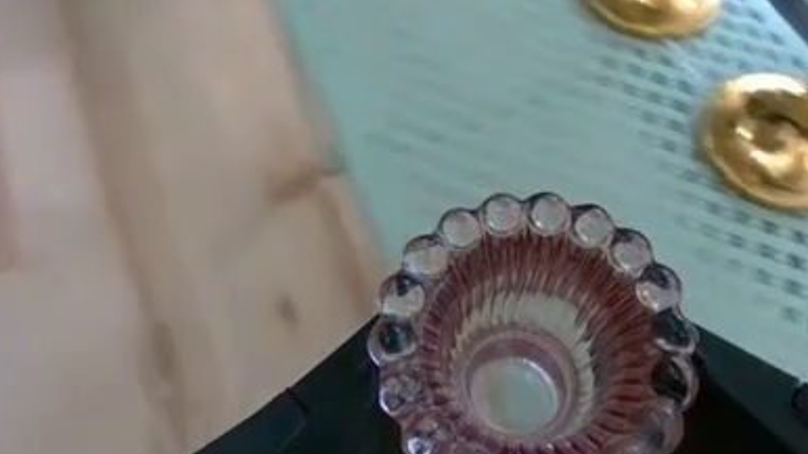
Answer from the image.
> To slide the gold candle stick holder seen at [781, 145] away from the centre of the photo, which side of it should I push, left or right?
left
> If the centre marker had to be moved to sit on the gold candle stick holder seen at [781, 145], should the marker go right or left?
right
